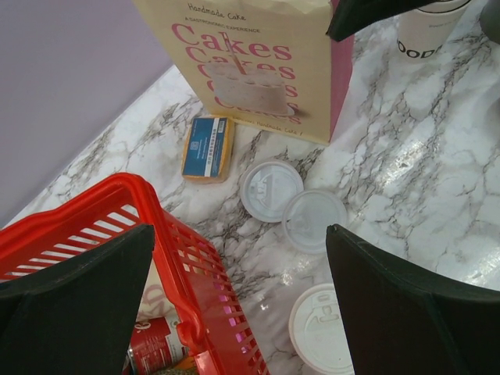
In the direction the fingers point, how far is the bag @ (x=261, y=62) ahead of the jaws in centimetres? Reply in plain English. 23 cm in the pointing direction.
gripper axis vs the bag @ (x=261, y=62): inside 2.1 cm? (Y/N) N.
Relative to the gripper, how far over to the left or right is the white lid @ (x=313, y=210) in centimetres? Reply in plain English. It comes to 9 cm to the right.
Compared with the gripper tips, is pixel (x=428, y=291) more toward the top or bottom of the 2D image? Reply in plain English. Pixel (x=428, y=291) is closer to the bottom edge than the gripper tips.
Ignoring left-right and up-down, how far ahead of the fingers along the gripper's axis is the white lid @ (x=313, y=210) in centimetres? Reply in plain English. That'd be 17 cm.
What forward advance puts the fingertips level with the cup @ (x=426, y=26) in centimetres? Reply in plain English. About 34 cm, forward only.
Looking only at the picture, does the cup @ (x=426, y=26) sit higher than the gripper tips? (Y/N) Y.
